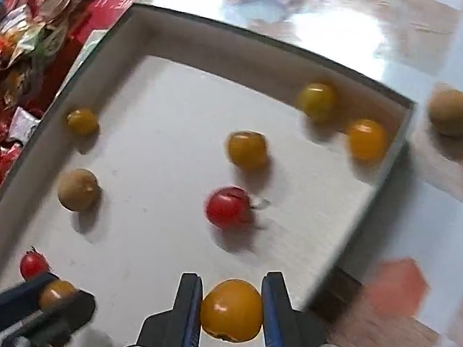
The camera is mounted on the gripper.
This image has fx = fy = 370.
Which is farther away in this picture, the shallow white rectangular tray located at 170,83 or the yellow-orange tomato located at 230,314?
the shallow white rectangular tray
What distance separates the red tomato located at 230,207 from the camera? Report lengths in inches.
about 7.2 inches
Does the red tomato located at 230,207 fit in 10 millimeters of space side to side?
no
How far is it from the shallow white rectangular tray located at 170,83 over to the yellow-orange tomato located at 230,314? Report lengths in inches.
about 7.1 inches
